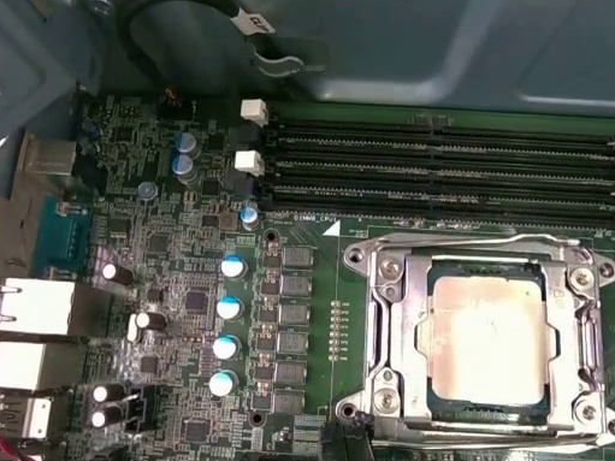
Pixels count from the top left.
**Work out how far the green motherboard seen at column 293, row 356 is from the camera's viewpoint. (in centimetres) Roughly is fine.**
17

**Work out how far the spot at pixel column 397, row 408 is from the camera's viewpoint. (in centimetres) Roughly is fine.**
16

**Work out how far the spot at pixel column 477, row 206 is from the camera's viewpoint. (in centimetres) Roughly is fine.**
18

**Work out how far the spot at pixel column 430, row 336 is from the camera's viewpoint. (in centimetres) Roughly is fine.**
17

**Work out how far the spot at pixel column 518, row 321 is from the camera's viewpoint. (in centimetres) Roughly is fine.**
17

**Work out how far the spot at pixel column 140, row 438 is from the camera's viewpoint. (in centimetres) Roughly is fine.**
17

